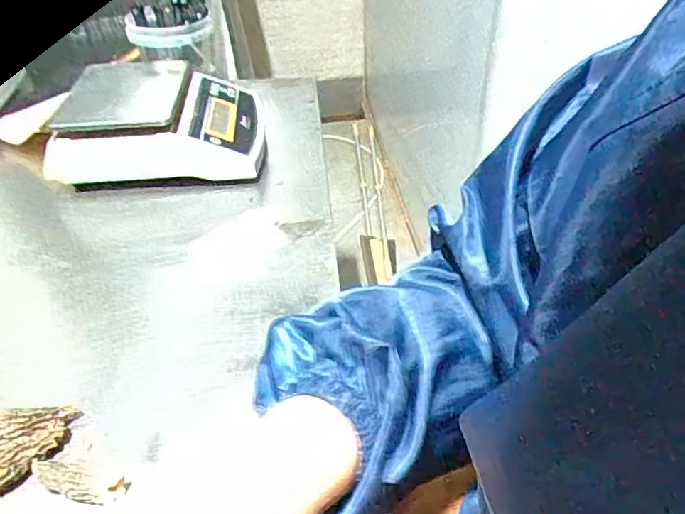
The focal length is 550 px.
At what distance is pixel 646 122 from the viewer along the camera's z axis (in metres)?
0.184

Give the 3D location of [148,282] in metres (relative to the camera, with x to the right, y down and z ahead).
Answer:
(-0.199, 0.027, 0.567)

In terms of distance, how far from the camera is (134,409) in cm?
44.2

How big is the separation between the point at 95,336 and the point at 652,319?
0.452 m

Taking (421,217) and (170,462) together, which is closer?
(170,462)

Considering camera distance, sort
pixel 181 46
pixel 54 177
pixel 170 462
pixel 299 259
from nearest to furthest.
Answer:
pixel 170 462, pixel 299 259, pixel 54 177, pixel 181 46

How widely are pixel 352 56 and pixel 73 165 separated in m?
1.619

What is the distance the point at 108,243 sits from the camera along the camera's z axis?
61.2 cm

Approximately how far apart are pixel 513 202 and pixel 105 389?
1.167 feet

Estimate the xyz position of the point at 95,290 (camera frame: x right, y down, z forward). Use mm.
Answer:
(-247, 33, 554)

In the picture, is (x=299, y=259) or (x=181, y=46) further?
(x=181, y=46)

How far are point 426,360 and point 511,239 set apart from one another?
0.266ft

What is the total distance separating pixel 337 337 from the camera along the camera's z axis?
28.8 centimetres

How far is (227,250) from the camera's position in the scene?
58.4 centimetres

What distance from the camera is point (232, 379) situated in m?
0.462

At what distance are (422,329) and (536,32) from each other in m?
0.725

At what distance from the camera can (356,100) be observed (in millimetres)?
2214

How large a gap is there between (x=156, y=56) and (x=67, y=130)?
0.199m

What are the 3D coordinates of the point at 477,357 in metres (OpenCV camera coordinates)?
(0.074, 0.056, 0.306)

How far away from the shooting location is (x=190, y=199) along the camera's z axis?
658 millimetres

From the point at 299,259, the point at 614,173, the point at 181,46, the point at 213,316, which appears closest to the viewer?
the point at 614,173

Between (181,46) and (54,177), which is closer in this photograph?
(54,177)

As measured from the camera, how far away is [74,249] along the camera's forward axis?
603 millimetres
